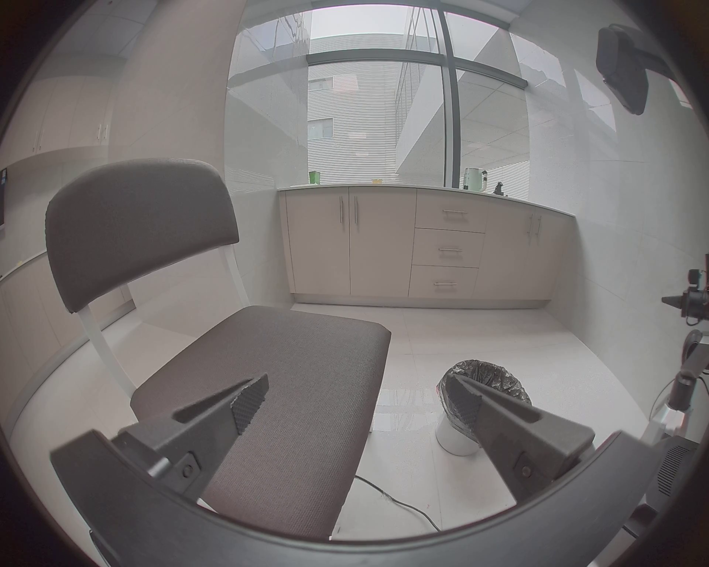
The distance from the camera to the spot at pixel [299, 234] is 44.1 in.
The distance from the camera to the spot at pixel [335, 417] is 8.0 in.
The distance from the camera to the spot at pixel [452, 241] is 40.9 in.
The distance from the camera to the spot at pixel [211, 154] is 20.0 in.
The distance from the camera to the spot at pixel [459, 244] is 40.9 in.
The distance from the camera to the spot at pixel [314, 424] is 7.5 in.
From where the picture was taken, the spot at pixel [461, 221] is about 38.8 in away.
Straight-line distance, the spot at pixel [459, 244] to the spot at pixel [314, 424]: 45.6 in.
